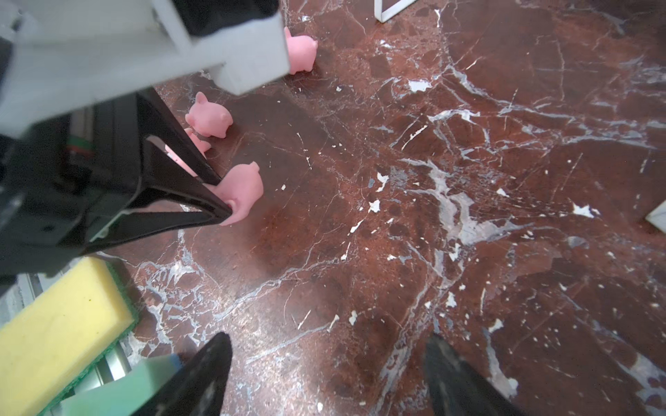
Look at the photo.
To get the pig @ (209,117) over to the yellow sponge @ (56,338), would it have to go right or left in the image?
A: left
B: right
Answer:
A
As seen in the frame, should the pig @ (209,117) be carried up or down to reach the yellow sponge @ (56,338)?
A: up
B: down
Answer:
B
